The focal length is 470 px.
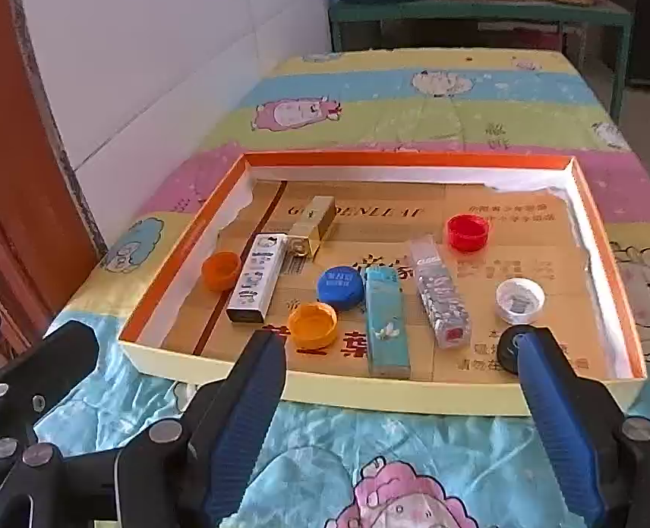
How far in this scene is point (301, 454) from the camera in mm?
230

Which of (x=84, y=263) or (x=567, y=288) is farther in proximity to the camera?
(x=84, y=263)

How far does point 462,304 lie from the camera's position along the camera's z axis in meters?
0.262

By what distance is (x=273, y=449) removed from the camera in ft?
0.774

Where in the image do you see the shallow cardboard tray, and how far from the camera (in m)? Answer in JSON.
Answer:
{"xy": [381, 389], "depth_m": 0.226}

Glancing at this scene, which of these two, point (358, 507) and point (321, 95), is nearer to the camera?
point (358, 507)

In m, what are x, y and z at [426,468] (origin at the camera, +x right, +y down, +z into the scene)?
(0.046, 0.103, 0.213)

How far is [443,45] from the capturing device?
1.705 m

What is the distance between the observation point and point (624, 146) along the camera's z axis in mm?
411

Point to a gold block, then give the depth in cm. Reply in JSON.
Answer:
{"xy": [312, 225], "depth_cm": 34.1}

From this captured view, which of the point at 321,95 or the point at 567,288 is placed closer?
the point at 567,288

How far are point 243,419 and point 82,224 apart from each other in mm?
352

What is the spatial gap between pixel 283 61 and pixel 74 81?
538 millimetres

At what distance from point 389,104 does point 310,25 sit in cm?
53.5

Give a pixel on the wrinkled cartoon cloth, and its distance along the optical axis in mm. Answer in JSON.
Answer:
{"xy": [410, 521], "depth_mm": 193}

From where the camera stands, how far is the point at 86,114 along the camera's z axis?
14.34 inches

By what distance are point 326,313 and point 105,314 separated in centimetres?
17.7

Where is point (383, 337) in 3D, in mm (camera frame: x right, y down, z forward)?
(33, 42, 265)

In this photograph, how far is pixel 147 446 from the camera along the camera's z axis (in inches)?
3.10

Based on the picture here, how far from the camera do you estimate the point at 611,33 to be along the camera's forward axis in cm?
182.2
